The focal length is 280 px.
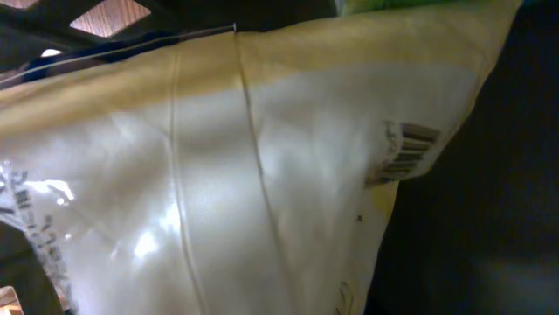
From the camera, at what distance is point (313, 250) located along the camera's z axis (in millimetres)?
69

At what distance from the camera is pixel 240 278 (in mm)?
64
